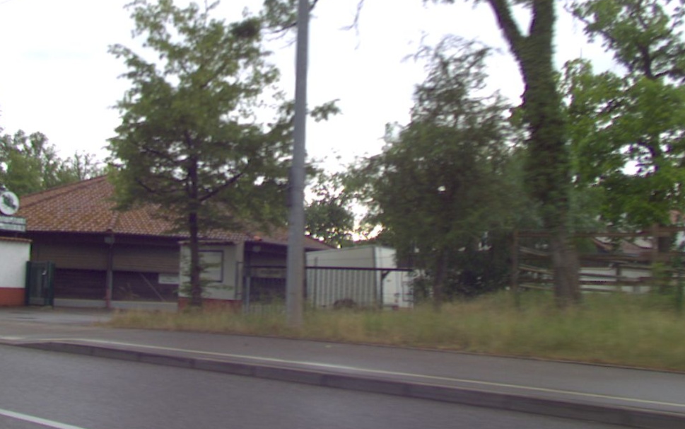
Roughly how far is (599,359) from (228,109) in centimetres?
991

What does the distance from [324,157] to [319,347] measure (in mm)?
6919

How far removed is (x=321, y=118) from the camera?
15388 mm

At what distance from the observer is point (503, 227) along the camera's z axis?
1483cm

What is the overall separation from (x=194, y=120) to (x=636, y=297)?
9294 millimetres

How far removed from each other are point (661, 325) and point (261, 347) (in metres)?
5.39

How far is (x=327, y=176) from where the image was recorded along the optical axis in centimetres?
1680

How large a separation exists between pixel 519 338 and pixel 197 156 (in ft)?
26.4

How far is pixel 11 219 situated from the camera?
22353mm

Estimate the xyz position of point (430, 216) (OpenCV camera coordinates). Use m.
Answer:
(1.67, 0.04, 14.20)

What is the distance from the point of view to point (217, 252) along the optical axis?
57.3ft

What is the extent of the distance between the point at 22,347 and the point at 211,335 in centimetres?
309

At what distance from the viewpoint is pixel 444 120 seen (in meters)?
15.9

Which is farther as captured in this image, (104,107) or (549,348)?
(104,107)

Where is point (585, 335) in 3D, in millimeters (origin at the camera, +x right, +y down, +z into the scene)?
(3232, 1595, 10117)

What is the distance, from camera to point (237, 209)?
16.3 m

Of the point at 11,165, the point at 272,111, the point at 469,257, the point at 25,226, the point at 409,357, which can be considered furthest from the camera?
the point at 11,165

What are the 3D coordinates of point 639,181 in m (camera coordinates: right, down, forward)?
(12.22, -1.30, 31.95)

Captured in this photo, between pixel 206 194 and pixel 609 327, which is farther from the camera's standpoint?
pixel 206 194

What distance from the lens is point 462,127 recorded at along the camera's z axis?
48.5 ft

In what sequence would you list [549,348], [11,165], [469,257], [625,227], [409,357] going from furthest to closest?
[11,165], [469,257], [625,227], [549,348], [409,357]

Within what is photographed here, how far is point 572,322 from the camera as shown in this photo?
10488mm

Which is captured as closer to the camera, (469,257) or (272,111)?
(272,111)
